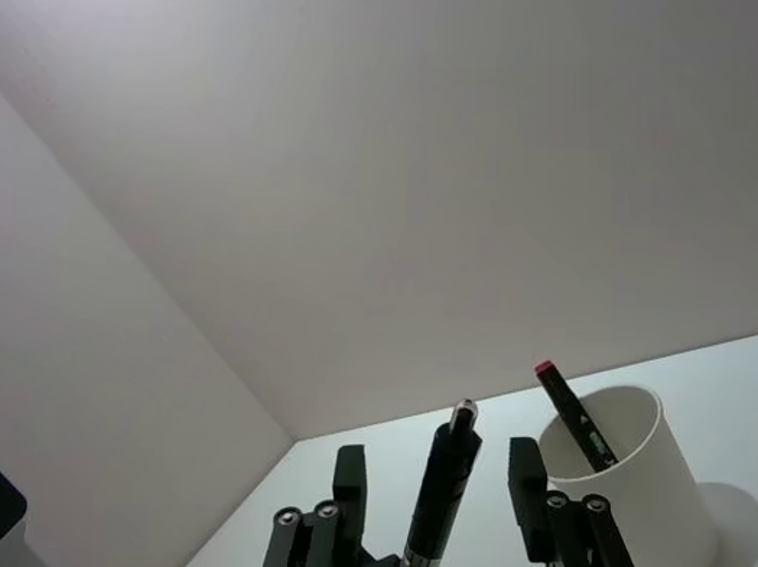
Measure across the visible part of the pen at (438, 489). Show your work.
Physical span: about 1.2 cm
Opposite edges: (421, 484), (463, 496)
Span in the image = sqrt((463 - 421)^2 + (496 - 484)^2) = 44 px
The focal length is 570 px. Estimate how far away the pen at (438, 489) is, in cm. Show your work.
Depth = focal length * physical span / span in the image = 570 * 1.2 / 44 = 15.5 cm
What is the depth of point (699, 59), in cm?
42.6
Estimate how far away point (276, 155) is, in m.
0.68
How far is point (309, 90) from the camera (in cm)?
60.7
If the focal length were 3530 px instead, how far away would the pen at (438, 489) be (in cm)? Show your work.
Depth = focal length * physical span / span in the image = 3530 * 1.2 / 44 = 96.3 cm
